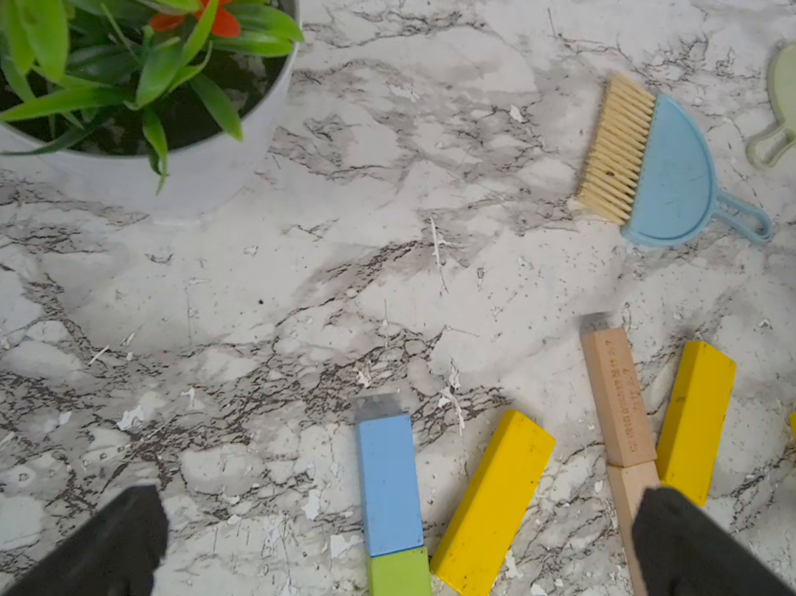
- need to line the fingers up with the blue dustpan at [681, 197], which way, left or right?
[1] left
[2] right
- 2
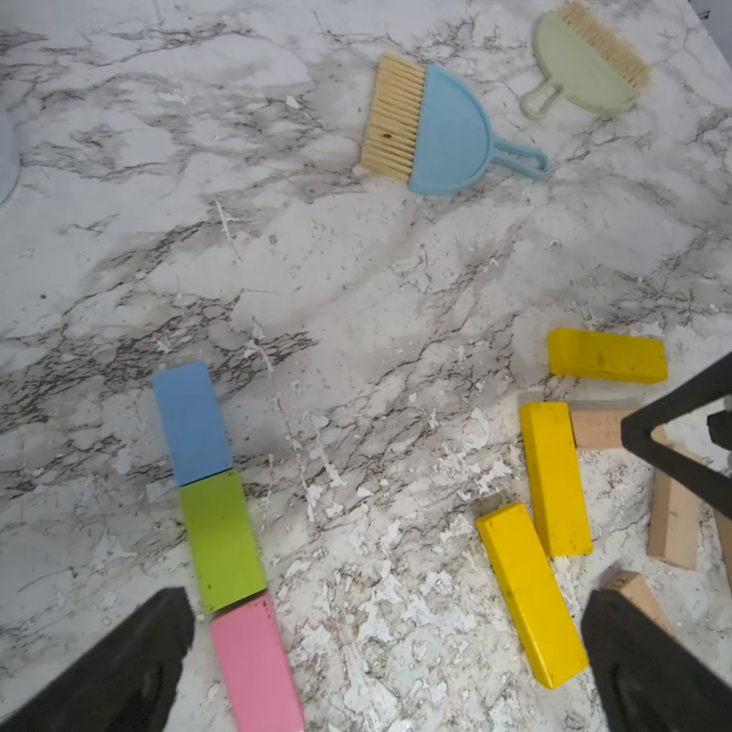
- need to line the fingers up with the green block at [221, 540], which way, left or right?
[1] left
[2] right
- 1
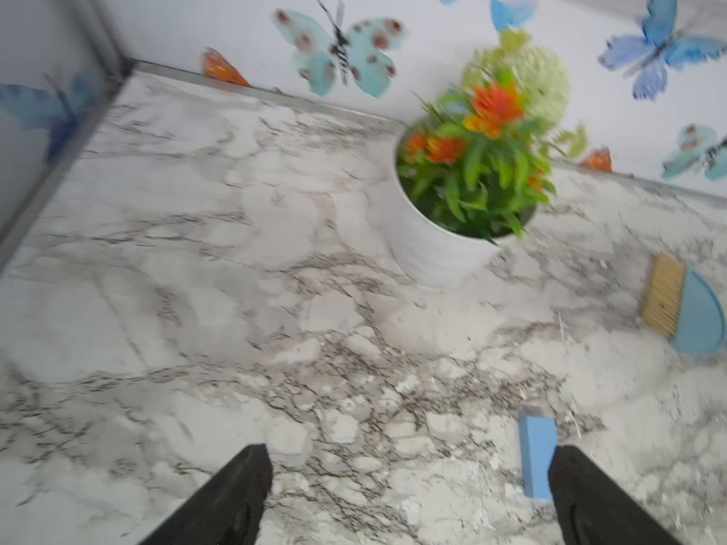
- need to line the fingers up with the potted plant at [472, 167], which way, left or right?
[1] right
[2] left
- 1
